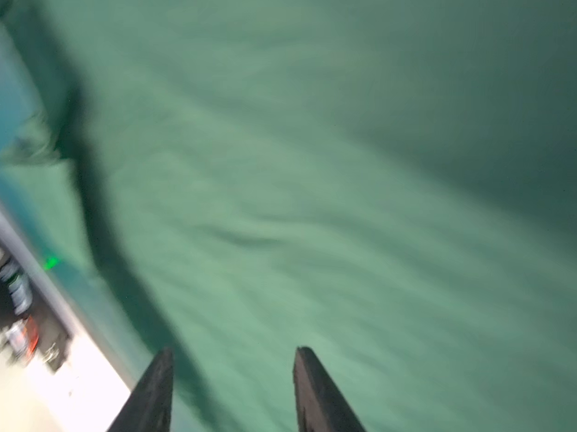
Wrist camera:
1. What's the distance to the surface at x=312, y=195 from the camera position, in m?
0.188 m, roughly.
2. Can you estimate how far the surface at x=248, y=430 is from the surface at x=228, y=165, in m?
About 0.183 m.
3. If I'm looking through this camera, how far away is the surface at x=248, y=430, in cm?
Estimated at 23.9 cm.
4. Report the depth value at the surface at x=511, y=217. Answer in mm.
Depth: 159 mm.
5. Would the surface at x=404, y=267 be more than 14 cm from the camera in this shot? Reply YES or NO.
YES
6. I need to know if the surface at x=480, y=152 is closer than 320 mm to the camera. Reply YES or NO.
YES
